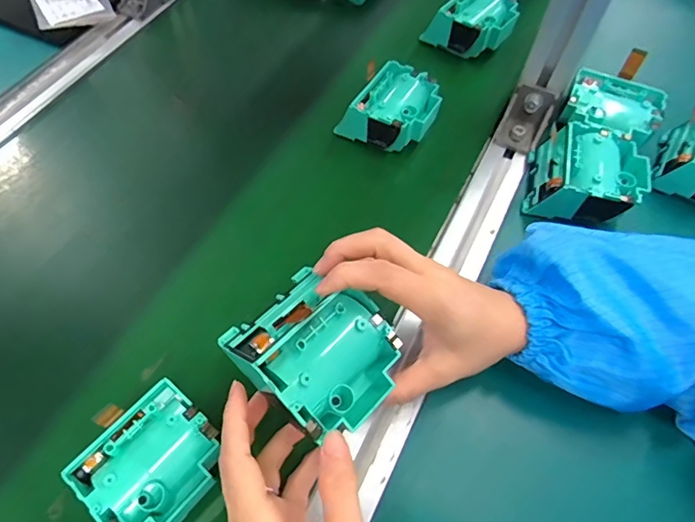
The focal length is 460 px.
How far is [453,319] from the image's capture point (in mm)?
254

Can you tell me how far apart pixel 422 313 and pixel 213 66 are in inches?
20.93

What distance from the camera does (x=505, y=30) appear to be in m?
0.495

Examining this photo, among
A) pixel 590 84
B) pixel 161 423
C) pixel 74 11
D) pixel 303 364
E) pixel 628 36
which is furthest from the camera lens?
pixel 628 36

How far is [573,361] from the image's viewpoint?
0.904ft

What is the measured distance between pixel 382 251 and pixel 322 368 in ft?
0.235

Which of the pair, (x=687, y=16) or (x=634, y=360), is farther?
(x=687, y=16)

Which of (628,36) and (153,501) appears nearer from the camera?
(153,501)

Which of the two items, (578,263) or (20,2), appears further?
(20,2)

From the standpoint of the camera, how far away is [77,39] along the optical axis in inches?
20.06

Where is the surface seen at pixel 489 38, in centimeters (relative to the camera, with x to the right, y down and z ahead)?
(14.3, -22.4, 48.4)

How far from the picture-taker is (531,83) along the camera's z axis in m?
0.424

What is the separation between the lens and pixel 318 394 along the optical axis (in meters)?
0.237

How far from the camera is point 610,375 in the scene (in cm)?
26.9

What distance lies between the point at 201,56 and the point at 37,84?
0.211 m

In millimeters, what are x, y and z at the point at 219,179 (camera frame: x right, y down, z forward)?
(-189, -119, 681)

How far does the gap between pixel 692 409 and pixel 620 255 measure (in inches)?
4.13

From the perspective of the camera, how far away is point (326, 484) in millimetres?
213

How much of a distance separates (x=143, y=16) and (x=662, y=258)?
0.572m

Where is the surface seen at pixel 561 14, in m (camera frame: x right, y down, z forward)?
(0.171, -0.197, 0.388)

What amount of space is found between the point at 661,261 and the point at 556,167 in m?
0.142

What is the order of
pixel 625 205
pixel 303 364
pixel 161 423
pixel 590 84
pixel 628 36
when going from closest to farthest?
pixel 303 364
pixel 161 423
pixel 625 205
pixel 590 84
pixel 628 36

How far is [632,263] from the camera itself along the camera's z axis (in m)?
0.278
